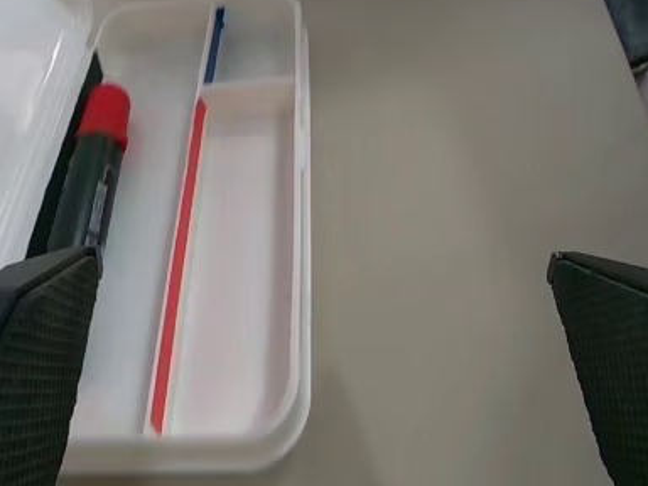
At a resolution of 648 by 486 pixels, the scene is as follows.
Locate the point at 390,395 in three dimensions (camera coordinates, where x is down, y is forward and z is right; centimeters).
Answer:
(4.1, 18.2, 1.8)

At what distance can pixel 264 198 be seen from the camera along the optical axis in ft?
0.726

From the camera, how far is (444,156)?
0.231m

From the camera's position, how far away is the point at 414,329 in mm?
193

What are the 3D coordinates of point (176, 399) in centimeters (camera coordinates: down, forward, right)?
(4.3, 18.2, -4.1)

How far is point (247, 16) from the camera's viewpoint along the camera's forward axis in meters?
0.272

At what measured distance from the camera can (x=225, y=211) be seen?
21.9 centimetres

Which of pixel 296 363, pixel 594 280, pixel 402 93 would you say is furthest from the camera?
pixel 402 93

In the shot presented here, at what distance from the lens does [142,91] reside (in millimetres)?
257

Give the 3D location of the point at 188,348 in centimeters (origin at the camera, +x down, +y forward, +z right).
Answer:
(3.0, 19.1, -3.9)

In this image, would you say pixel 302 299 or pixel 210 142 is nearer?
pixel 302 299

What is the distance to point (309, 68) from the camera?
26.2cm

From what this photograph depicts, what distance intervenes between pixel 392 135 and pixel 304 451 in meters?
0.117

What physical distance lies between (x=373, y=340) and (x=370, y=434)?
0.028 meters

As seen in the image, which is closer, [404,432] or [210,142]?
[404,432]

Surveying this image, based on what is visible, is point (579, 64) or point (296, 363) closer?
point (296, 363)

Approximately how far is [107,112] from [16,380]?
177mm

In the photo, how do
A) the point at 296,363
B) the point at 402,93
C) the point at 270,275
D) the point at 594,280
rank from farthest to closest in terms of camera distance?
the point at 402,93, the point at 270,275, the point at 296,363, the point at 594,280

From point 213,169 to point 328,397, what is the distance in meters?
0.092

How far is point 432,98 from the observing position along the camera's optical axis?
24.8 cm

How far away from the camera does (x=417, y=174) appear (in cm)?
22.7

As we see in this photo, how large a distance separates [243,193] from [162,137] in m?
0.044
